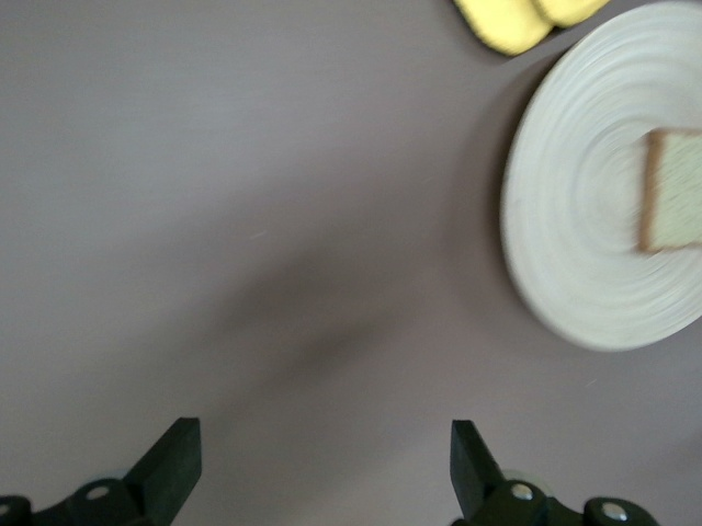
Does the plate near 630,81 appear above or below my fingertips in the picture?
Above.
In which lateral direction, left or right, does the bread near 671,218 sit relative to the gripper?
Right.
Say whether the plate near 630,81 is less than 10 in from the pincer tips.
Nope.
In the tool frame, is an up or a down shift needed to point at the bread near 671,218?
Up.
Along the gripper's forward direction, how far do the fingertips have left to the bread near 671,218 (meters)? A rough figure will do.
0.25 m.
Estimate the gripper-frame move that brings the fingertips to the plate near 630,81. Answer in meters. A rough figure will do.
Right: 0.25 m / up: 0.21 m / forward: 0.23 m.
